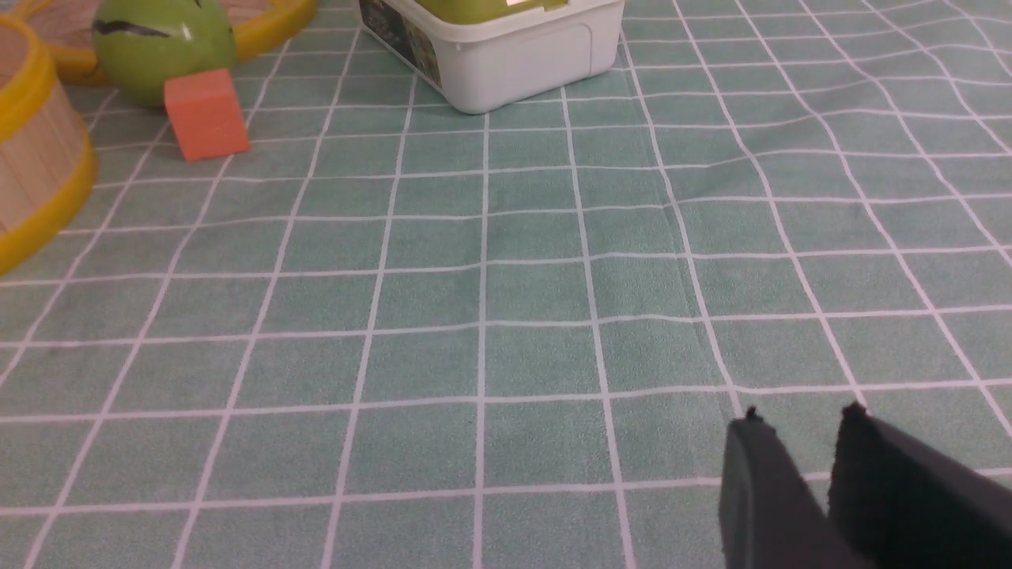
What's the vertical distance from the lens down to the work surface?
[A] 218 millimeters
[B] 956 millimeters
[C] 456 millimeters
A
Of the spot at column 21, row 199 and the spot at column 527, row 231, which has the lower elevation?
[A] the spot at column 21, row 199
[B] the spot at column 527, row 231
B
